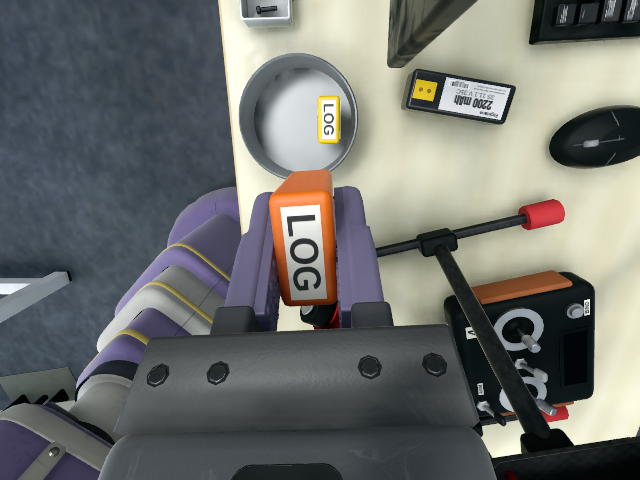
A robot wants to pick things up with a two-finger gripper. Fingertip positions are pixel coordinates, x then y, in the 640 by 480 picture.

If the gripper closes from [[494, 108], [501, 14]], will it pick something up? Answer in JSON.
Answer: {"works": false, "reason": "finger_hits_object"}

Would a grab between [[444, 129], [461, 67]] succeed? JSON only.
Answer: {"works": true}

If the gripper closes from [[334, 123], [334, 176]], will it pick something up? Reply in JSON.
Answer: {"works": false, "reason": "finger_hits_object"}

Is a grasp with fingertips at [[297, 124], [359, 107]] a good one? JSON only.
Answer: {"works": false, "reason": "blocked"}

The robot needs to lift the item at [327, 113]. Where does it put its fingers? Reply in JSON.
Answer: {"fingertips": [[307, 121], [349, 121]]}

